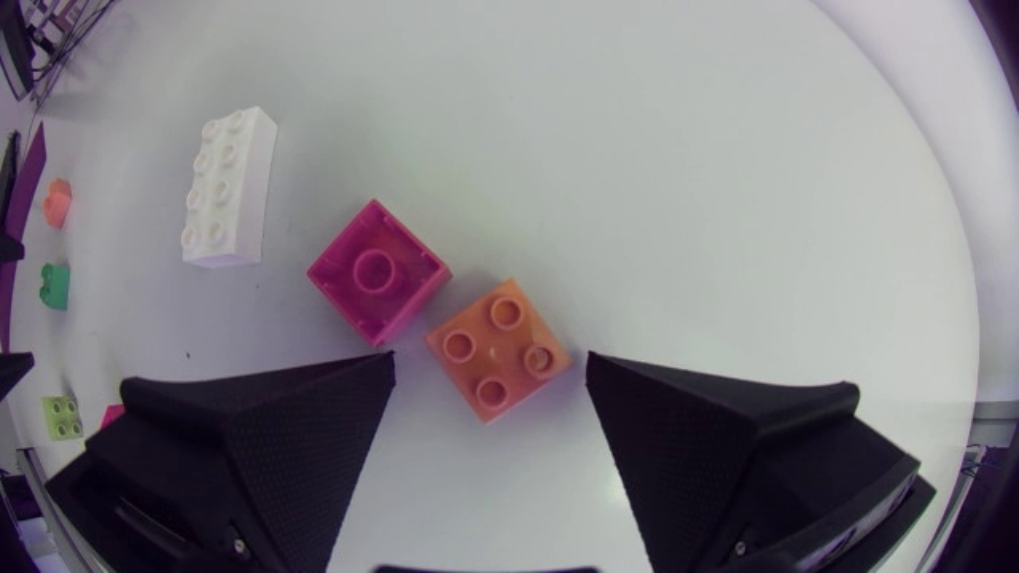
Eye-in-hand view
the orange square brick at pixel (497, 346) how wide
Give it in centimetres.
Approximately 3.0 cm.
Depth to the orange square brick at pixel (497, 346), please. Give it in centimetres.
Approximately 10.0 cm.
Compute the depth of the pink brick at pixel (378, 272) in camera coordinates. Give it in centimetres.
Approximately 10.6 cm.
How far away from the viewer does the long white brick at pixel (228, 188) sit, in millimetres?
Approximately 105 mm.
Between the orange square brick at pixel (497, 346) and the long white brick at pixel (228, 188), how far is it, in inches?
Approximately 4.4 in.
